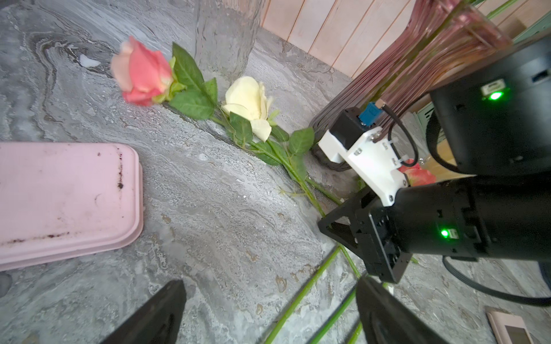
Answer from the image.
Depth-wise, which is further back, the surface at (107,108) or the surface at (374,133)?
1) the surface at (374,133)
2) the surface at (107,108)
-> 2
Distance from camera to the surface at (124,234): does it exceed 3.7 inches?
1) Yes
2) No
-> 1
How far off is the surface at (457,66) from whoever took this picture?
1) 19.6 inches
2) 11.9 inches
3) 4.4 inches
4) 7.2 inches
-> 4
